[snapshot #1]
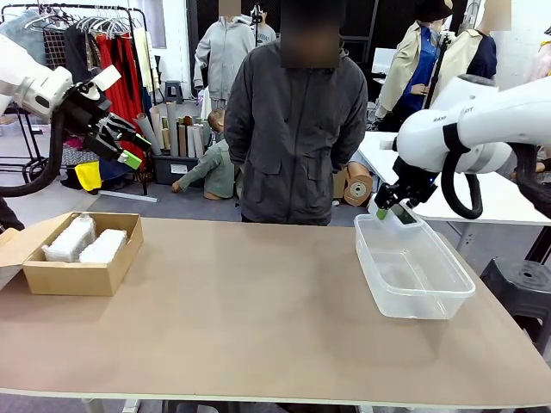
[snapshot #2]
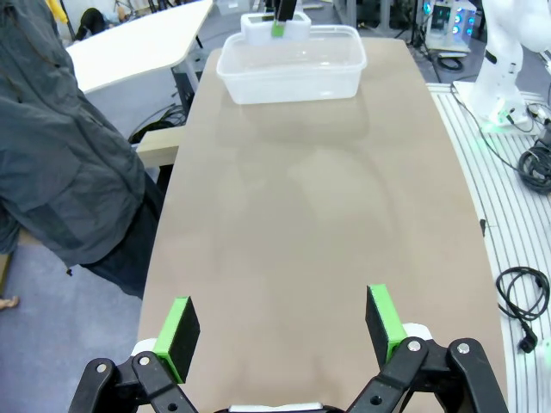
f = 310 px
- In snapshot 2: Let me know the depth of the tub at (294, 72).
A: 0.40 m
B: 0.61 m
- B
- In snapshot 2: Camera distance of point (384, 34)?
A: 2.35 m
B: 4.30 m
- A
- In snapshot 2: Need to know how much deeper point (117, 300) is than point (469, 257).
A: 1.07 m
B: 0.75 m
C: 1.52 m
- A
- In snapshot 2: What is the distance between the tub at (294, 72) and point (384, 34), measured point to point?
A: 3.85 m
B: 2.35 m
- B
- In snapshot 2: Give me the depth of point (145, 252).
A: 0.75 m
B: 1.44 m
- A
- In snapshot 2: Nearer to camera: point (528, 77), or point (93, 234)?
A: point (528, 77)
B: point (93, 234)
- B
